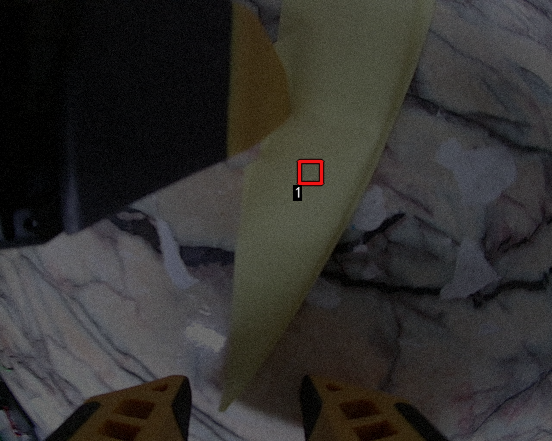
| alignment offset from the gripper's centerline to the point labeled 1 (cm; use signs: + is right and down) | (1.6, -5.9) |
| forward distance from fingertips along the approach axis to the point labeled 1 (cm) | 2.5 |
